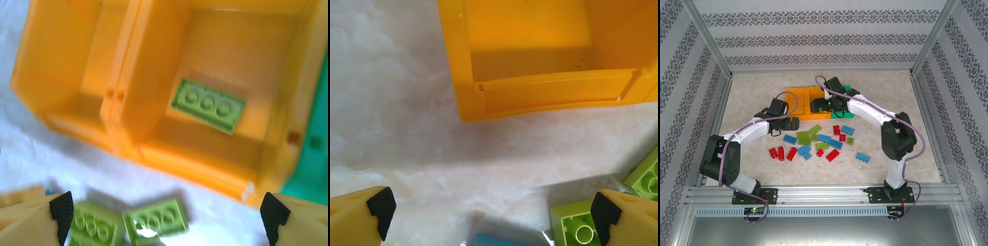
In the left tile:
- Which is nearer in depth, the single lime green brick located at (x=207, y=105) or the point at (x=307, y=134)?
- the point at (x=307, y=134)
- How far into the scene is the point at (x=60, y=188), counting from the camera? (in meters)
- 0.266m
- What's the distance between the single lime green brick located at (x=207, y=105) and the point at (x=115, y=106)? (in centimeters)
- 8.8cm
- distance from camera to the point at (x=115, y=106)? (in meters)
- 0.151m
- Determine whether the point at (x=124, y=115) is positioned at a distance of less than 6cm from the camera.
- nope
